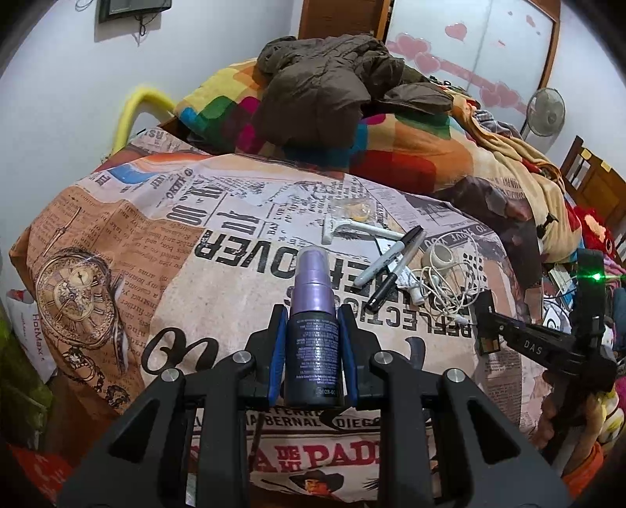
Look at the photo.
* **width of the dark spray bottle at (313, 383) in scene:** 2.3 cm.
